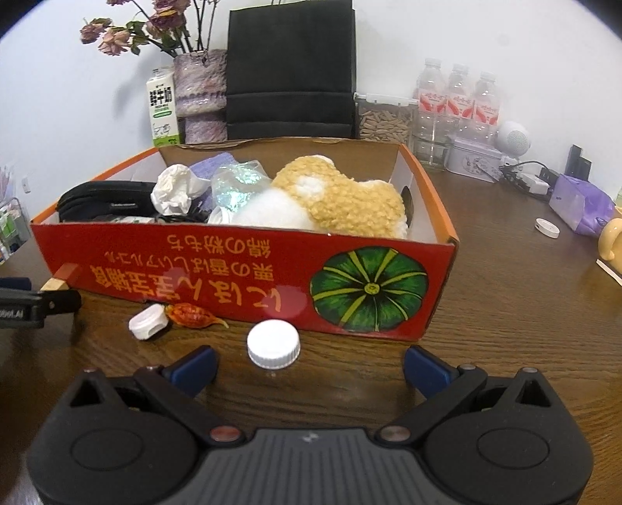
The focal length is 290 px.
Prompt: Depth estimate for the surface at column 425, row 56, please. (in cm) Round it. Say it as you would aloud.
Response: Forty-four centimetres

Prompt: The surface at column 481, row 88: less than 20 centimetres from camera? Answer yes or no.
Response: No

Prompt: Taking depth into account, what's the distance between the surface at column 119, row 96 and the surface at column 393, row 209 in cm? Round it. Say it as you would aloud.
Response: Ninety-three centimetres

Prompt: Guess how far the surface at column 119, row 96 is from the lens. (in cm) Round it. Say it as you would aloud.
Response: Sixty centimetres

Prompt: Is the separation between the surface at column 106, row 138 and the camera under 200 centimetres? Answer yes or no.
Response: Yes

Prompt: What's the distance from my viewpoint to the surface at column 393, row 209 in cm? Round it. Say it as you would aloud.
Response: Eighteen centimetres

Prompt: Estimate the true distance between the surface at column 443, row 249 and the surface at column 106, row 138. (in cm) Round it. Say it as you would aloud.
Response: One hundred five centimetres

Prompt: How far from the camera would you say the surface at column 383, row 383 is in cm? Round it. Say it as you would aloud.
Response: Fifteen centimetres

